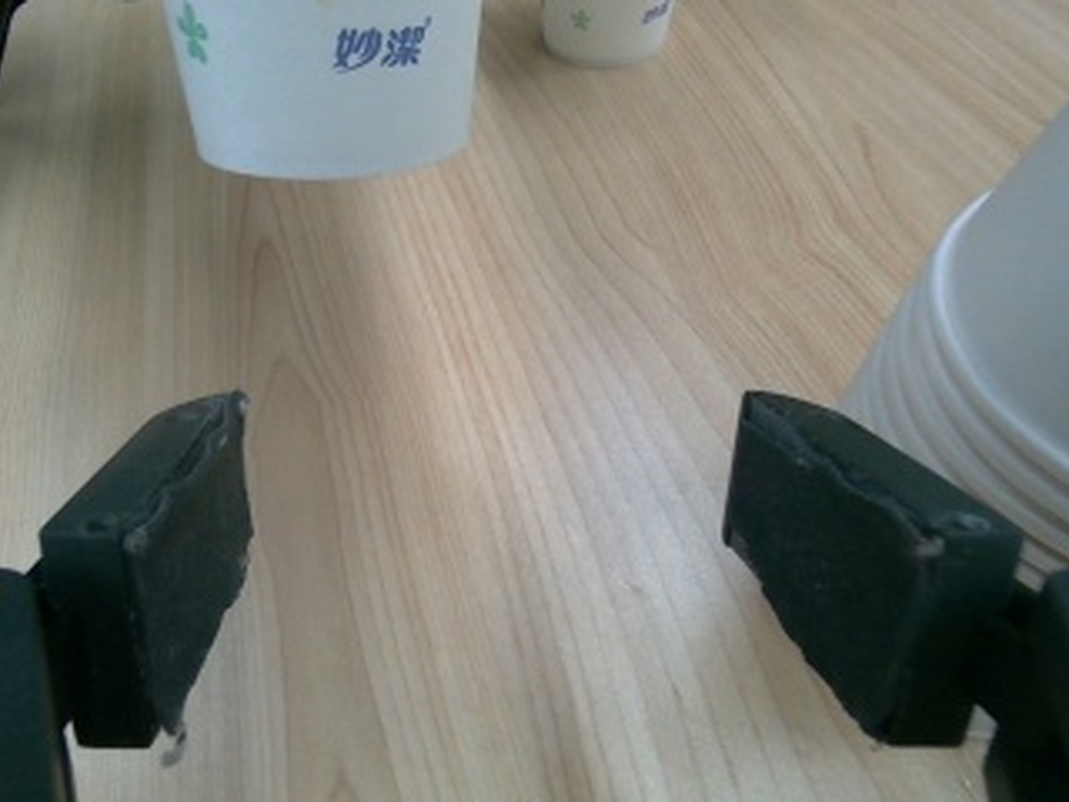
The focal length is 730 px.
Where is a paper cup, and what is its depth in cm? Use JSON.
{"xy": [629, 35], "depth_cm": 29.6}
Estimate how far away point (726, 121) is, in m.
0.279
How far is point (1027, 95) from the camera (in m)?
0.267
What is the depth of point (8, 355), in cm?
25.6
